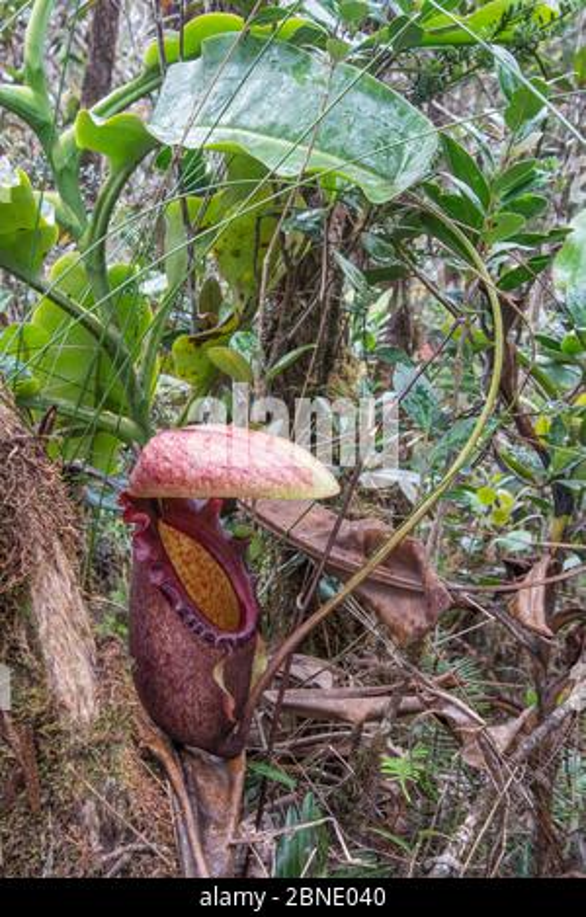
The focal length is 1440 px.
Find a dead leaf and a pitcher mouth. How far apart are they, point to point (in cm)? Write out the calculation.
Dead leaf: at (350, 551), depth: about 114.9 cm
Pitcher mouth: at (196, 566), depth: about 112.0 cm
Difference across the image: about 12.2 cm
Depth difference = 114.9 - 112.0 = 2.9 cm
Total distance = sqrt(difference across the image^2 + depth difference^2) = sqrt(12.2^2 + 2.9^2) = 12.5 cm
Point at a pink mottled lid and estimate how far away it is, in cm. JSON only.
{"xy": [227, 467], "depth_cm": 100.2}
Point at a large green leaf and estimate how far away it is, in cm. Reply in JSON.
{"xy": [295, 116], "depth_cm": 111.8}
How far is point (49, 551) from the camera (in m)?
1.068
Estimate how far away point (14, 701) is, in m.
1.008
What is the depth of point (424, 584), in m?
1.077
